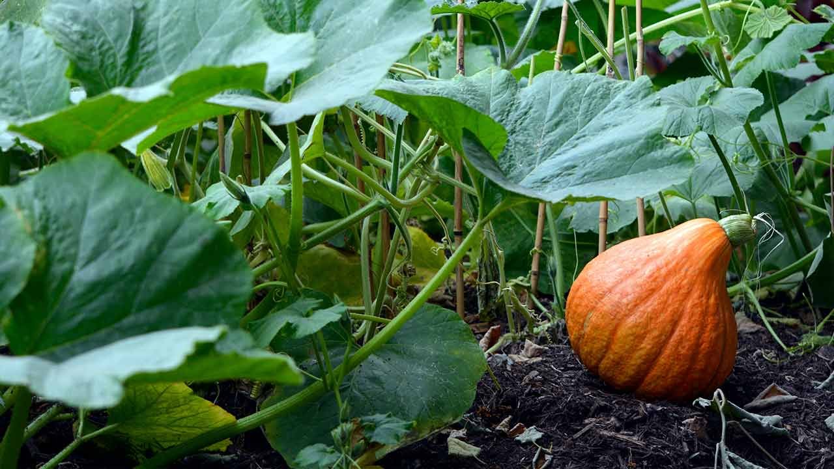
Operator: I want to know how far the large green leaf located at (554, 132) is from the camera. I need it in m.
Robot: 1.31 meters
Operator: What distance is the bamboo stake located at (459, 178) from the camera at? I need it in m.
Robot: 1.56 meters
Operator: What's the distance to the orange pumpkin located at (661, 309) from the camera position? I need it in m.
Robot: 1.44 meters
